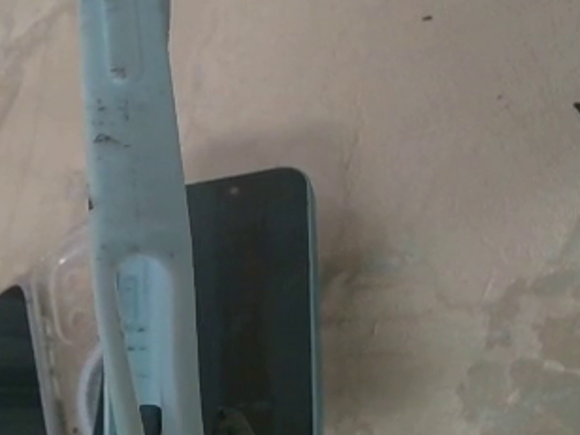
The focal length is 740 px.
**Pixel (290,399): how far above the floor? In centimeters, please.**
roughly 4.0 cm

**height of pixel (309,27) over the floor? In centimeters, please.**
roughly 0.0 cm

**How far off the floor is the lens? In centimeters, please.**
roughly 24.4 cm

